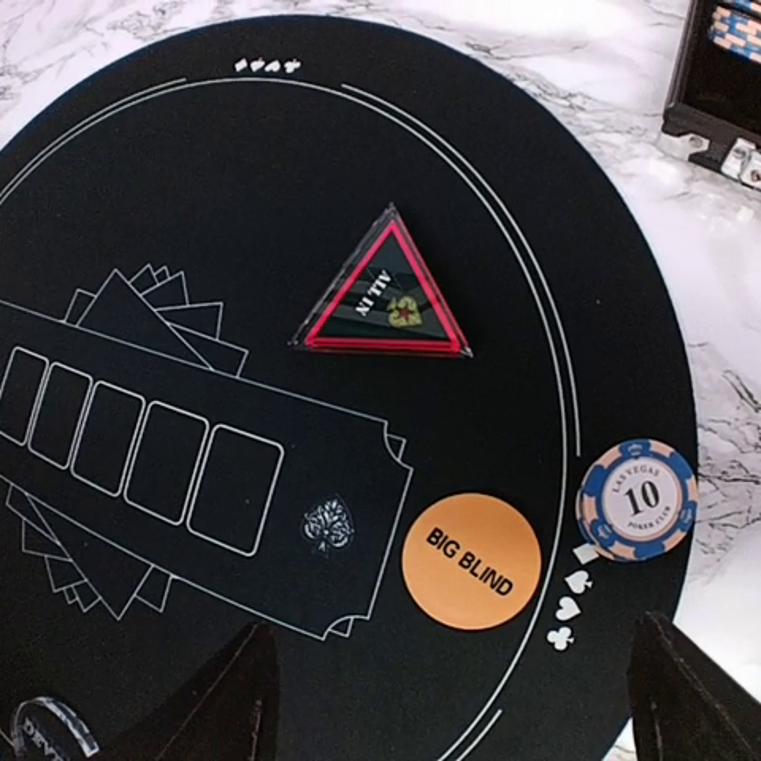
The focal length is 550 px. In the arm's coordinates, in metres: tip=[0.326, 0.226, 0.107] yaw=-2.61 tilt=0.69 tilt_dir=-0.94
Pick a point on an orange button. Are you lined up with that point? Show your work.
Orange button: at (471, 547)
Where the gripper would land if it went straight down: (476, 584)
Gap right in the image ~ -0.001 m
Gap up in the image ~ 0.014 m
Image right, in the arm's axes = (cos(yaw), sin(yaw)) = (cos(-2.61), sin(-2.61)) = (-0.862, -0.507)
Image up, in the arm's axes = (-sin(yaw), cos(yaw)) = (0.507, -0.862)
Move = gap right * image right + gap up * image up = -0.001 * (-0.862, -0.507) + 0.014 * (0.507, -0.862) = (0.008, -0.012) m
Goal = tip + move = (0.326, 0.226) + (0.008, -0.012) = (0.334, 0.214) m
Length of the move = sqrt(0.008**2 + (-0.012)**2) = 0.014 m
Lined up (within 0.02 m)? 0.014 < 0.02, so yes
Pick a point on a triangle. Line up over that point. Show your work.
Triangle: at (384, 305)
Where the gripper would land if it went straight down: (476, 584)
Gap right in the image ~ -0.032 m
Gap up in the image ~ 0.103 m
Image right, in the arm's axes = (cos(yaw), sin(yaw)) = (cos(-2.61), sin(-2.61)) = (-0.862, -0.507)
Image up, in the arm's axes = (-sin(yaw), cos(yaw)) = (0.507, -0.862)
Move = gap right * image right + gap up * image up = -0.032 * (-0.862, -0.507) + 0.103 * (0.507, -0.862) = (0.080, -0.073) m
Goal = tip + move = (0.326, 0.226) + (0.080, -0.073) = (0.406, 0.153) m
Length of the move = sqrt(0.080**2 + (-0.073)**2) = 0.108 m
Lined up to begin with (within 0.02 m)? 0.108 >= 0.02, so no
